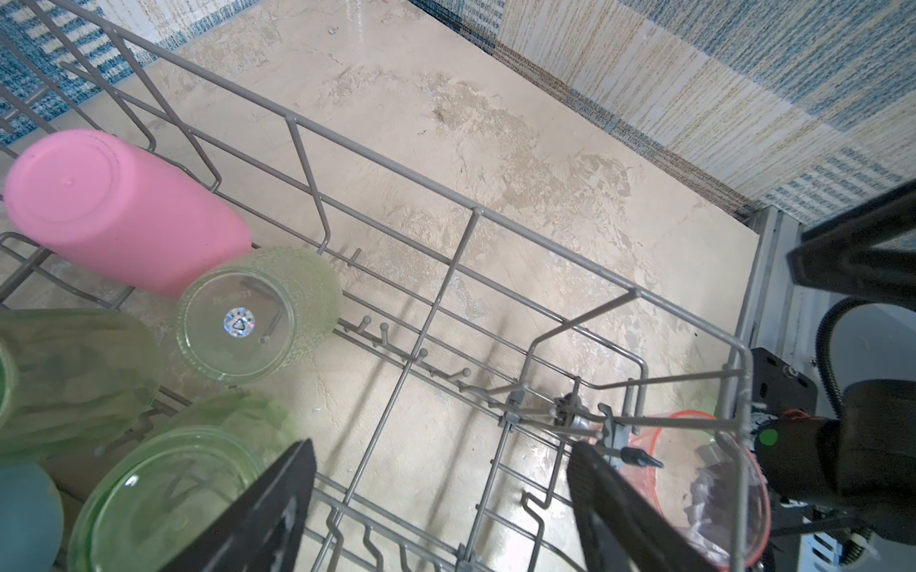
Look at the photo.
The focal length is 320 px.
Which direction, left or right, would you tug the green-tinted cup at [81, 360] to get it nearer the middle of the image? Answer: right
Would cropping away the left half of this picture keep the pink cup at [100, 201] in view? Answer: no
If the green-tinted cup at [81, 360] were pushed sideways toward the image's middle, would it go right or left? Answer: right
